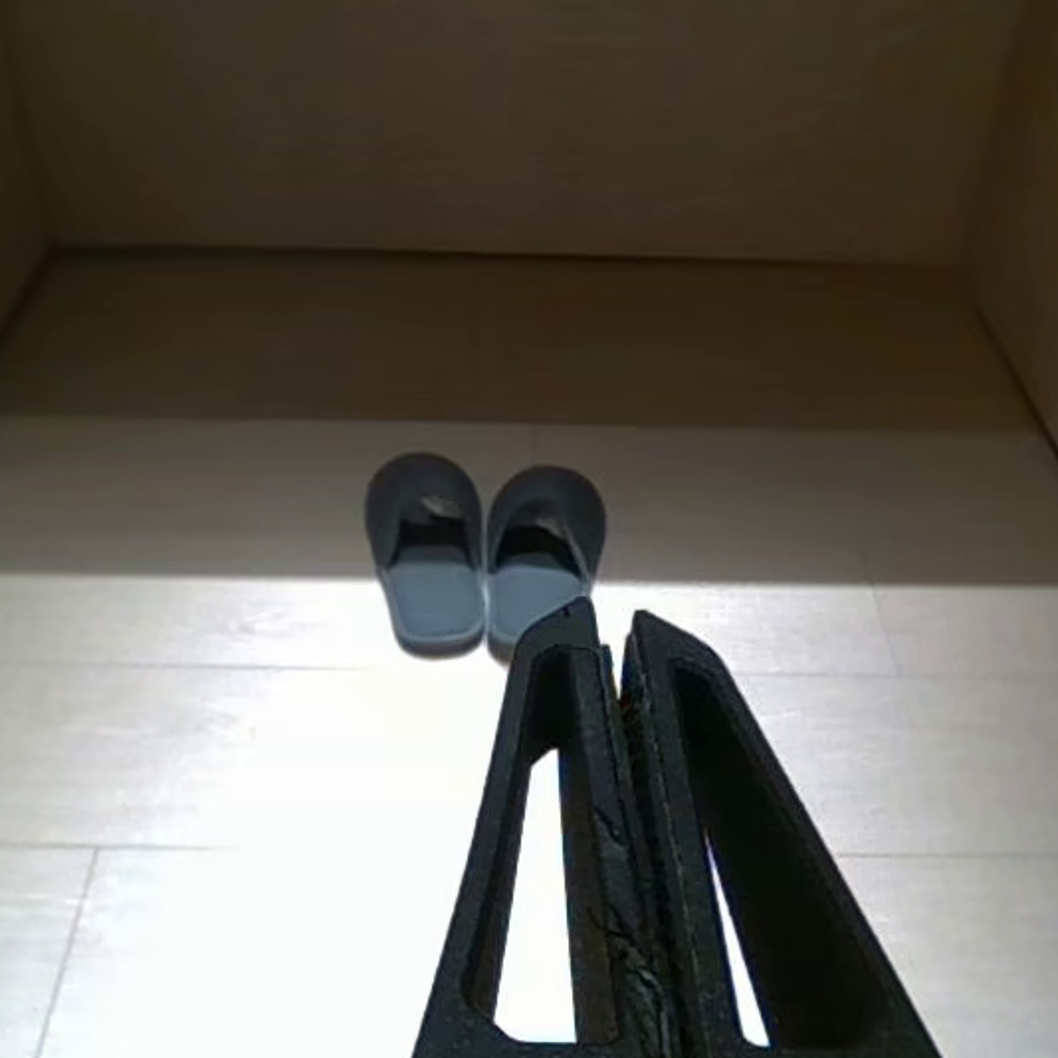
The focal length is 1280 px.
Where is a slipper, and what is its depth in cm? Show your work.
Pixel: (424, 506)
Opposite edges: (374, 555), (475, 552)
Apparent span = sqrt((475 - 374)^2 + (555 - 552)^2) = 101 px
True span: about 9.4 cm
Distance = focal length * true span / apparent span = 1280 * 9.4 / 101 = 119.1 cm
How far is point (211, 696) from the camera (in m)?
1.072
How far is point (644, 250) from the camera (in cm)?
165.1
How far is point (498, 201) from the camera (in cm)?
160.9
